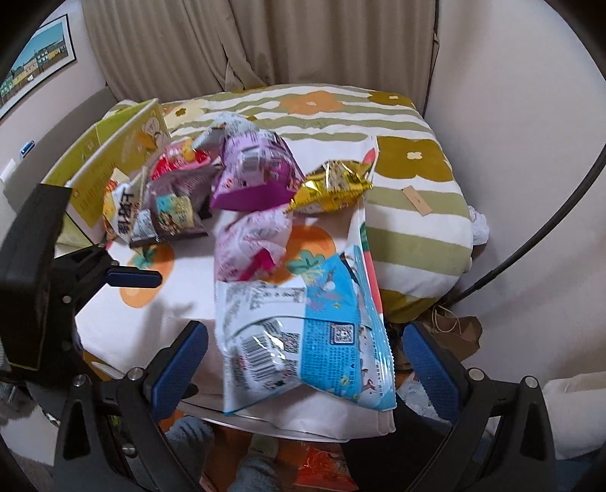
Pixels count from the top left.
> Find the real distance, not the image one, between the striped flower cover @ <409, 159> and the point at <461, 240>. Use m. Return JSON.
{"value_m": 0.298}
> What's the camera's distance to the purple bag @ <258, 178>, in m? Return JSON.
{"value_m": 0.238}
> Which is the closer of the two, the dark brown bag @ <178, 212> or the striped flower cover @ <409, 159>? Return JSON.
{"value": "dark brown bag"}
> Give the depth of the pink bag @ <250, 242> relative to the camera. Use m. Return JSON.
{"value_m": 0.211}
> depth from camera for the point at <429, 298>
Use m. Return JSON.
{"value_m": 0.524}
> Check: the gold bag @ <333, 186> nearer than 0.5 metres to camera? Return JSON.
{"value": true}
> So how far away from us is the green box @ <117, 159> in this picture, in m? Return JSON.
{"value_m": 0.280}
